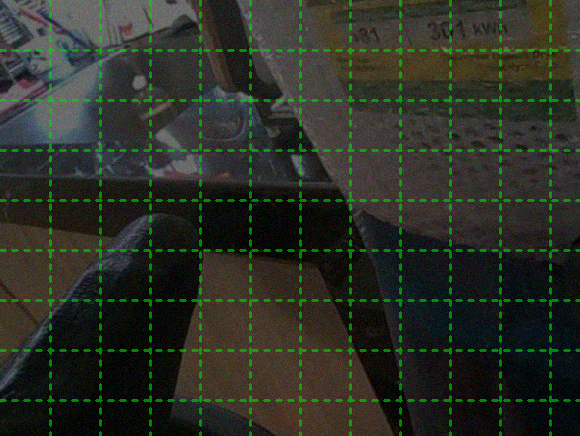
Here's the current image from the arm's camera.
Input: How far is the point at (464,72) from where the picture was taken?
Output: Depth: 14.7 centimetres.
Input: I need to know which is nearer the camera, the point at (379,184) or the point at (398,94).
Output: I'd say the point at (398,94).
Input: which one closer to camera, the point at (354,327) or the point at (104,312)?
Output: The point at (104,312), it seems.
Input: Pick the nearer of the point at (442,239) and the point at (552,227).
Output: Going with the point at (552,227).
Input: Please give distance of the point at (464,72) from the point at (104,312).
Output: 11.8 centimetres or so.
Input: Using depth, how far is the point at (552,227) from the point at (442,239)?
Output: That's roughly 5.6 centimetres.
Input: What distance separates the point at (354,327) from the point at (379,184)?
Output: Just about 32.5 centimetres.
